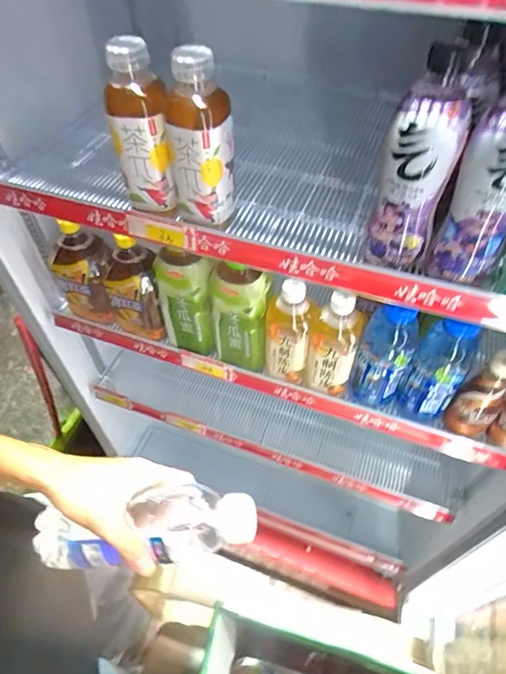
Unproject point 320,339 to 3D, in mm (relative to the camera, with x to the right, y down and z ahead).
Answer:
(90, 3, 586)

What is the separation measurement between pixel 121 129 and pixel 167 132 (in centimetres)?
5.3

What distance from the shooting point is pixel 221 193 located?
0.497 m

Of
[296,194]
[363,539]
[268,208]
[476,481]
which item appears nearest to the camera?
[268,208]

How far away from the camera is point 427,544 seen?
107.9 cm

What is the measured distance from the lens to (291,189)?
2.075 feet

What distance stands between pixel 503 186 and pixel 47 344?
784 millimetres

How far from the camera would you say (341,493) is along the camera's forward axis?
1201mm

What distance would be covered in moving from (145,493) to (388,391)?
37.1 cm

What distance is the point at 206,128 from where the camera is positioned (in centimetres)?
43.6

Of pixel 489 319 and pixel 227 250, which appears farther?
pixel 227 250

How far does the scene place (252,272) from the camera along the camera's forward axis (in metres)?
0.586

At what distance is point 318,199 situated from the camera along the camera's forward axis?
636 millimetres

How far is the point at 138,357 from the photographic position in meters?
1.091

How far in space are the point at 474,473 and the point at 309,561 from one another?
0.570 m

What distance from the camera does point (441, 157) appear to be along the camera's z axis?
0.361 m

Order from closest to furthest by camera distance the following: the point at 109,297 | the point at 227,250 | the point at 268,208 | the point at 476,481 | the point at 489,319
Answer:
the point at 489,319 < the point at 227,250 < the point at 268,208 < the point at 109,297 < the point at 476,481

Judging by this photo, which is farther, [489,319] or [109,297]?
[109,297]

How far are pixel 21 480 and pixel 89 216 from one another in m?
0.325

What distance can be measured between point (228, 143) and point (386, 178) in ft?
0.579

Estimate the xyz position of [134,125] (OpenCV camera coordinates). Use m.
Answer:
(-0.124, -0.221, 0.456)

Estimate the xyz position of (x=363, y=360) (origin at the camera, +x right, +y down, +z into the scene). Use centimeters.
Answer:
(15.3, 3.2, 60.1)

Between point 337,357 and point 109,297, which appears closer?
point 337,357
